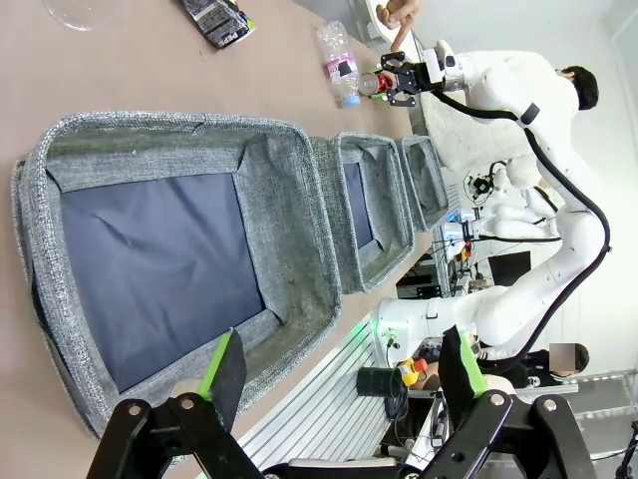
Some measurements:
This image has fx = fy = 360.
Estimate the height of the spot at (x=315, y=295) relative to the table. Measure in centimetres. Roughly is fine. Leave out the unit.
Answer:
5
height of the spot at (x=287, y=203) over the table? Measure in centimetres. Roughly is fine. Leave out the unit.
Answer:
4
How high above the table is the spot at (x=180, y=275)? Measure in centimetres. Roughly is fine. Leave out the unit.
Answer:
0
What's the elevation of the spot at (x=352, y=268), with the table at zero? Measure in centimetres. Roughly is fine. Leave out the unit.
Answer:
7
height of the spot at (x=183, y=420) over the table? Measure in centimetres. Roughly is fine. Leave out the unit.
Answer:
19
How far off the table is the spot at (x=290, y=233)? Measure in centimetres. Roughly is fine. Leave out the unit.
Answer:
3
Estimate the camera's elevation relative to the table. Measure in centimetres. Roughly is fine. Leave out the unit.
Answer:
28
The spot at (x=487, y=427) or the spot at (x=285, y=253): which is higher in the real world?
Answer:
spot at (x=487, y=427)
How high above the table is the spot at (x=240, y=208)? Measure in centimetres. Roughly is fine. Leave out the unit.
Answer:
0
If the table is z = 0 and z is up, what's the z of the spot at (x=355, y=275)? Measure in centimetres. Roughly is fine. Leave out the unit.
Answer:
7
